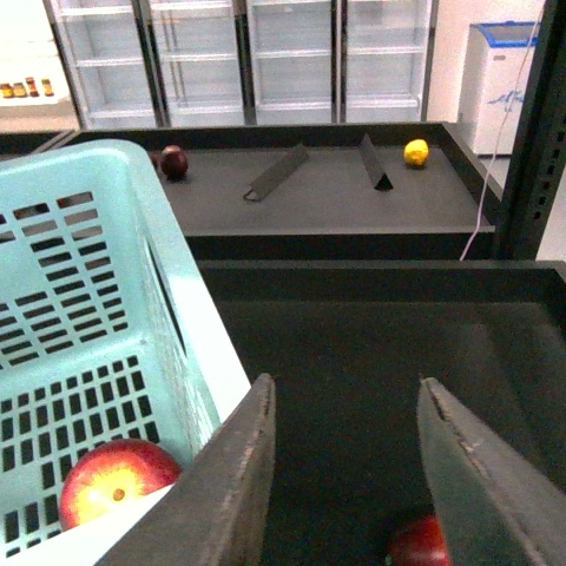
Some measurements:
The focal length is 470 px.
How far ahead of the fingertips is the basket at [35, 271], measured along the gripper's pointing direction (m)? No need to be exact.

0.25 metres

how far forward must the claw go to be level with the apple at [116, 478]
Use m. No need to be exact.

0.11 metres

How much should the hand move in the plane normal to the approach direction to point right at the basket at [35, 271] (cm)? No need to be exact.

left 22 centimetres and down 10 centimetres

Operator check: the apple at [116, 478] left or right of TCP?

left

